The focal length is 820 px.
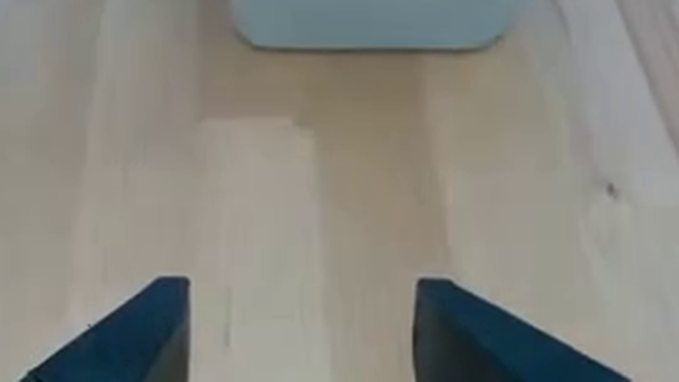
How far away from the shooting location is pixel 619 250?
12.41 inches

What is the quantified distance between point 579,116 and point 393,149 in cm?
7.8

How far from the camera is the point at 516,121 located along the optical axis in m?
0.347

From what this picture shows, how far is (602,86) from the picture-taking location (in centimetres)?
36.1

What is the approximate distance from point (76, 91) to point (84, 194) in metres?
0.056

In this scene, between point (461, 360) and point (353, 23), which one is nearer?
point (461, 360)

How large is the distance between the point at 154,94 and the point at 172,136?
25 mm

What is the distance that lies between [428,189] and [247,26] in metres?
0.107

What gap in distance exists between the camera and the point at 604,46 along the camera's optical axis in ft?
1.228

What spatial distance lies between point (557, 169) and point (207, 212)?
0.138 meters

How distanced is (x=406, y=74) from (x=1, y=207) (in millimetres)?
179

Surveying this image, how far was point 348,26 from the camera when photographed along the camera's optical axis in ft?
1.149

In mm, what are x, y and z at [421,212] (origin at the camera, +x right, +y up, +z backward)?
(30, -8, -320)

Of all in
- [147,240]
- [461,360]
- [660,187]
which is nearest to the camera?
[461,360]

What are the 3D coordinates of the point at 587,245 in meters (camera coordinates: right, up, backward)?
(0.089, -0.020, -0.316)

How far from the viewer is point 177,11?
1.238 ft

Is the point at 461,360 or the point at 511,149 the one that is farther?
the point at 511,149

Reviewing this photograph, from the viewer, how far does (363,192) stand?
324mm

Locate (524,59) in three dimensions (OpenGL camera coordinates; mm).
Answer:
(78, 57, -367)

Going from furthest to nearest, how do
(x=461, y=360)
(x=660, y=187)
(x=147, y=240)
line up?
(x=660, y=187) → (x=147, y=240) → (x=461, y=360)

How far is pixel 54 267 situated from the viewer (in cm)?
29.7

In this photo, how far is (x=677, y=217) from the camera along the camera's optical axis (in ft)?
1.065
